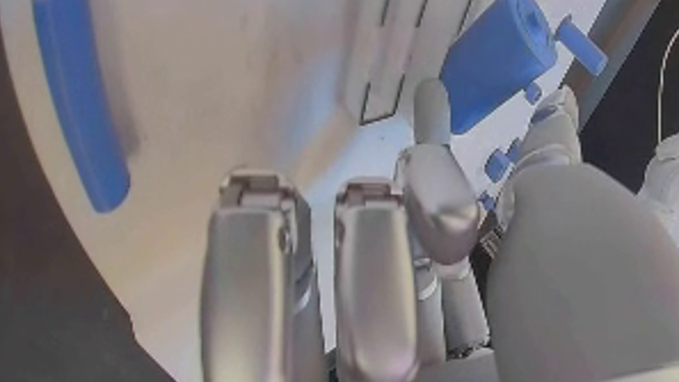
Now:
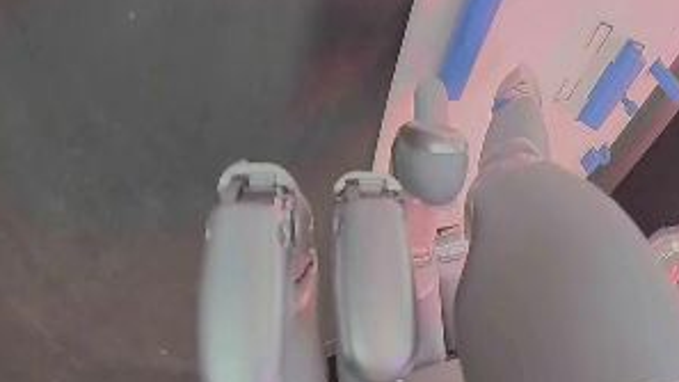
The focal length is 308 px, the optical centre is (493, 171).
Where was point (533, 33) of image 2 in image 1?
[259, 30]
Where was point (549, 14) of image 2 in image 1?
out of view
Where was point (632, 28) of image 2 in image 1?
out of view
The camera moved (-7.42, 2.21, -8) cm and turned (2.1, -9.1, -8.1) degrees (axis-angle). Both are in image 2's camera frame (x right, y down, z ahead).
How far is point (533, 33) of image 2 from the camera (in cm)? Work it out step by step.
Match in image 1: (259, 30)
Lens distortion: too large to triangulate
Estimated depth ≈ 16.3 cm
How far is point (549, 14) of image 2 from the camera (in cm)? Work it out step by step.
Match in image 1: out of view, so can't triangulate
Estimated depth ≈ 16.0 cm
